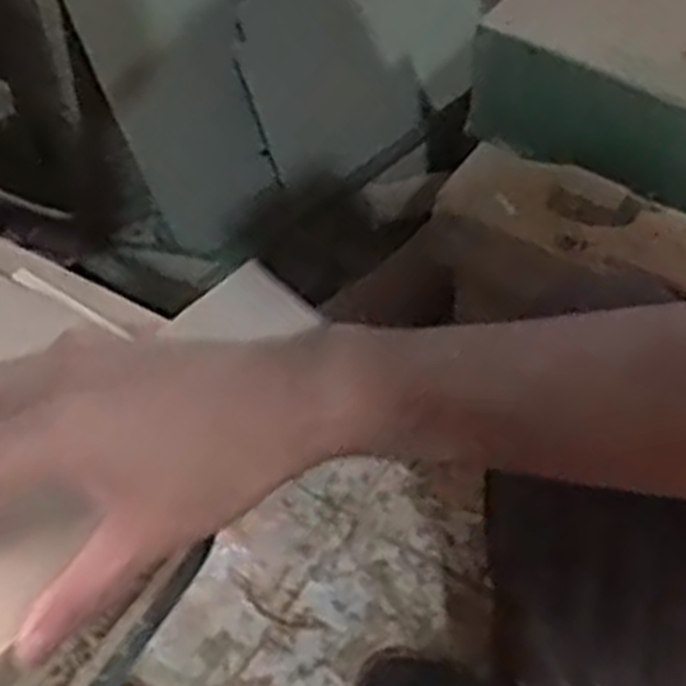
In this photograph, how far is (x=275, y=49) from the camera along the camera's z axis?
1180mm

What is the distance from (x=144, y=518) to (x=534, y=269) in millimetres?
530

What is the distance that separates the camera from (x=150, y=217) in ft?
3.980

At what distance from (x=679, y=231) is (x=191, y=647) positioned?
0.552 m

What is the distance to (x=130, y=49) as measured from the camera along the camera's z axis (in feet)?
3.626

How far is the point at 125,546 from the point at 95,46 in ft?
2.614

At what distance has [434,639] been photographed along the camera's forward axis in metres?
0.993

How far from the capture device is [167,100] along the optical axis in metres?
1.150

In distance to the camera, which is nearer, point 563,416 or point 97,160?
point 563,416

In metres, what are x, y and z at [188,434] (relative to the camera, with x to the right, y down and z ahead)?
(-0.053, 0.031, 0.385)

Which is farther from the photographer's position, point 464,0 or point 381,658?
point 464,0

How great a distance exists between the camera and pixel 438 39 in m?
1.226

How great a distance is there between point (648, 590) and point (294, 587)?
1.987 ft

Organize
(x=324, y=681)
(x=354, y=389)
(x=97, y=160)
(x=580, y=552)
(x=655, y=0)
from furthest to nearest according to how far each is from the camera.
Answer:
(x=97, y=160), (x=324, y=681), (x=655, y=0), (x=580, y=552), (x=354, y=389)

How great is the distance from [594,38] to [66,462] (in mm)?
701

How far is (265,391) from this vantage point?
1.264ft

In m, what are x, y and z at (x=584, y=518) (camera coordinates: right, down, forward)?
(0.101, 0.072, 0.460)

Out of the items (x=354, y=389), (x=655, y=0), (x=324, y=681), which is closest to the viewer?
(x=354, y=389)

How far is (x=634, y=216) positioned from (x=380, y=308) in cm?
25.7

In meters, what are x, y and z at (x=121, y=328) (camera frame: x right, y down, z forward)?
(-0.105, -0.008, 0.530)

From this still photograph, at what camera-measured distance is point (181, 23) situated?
1.132 metres

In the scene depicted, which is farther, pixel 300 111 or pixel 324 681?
pixel 300 111

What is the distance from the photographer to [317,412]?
0.385m
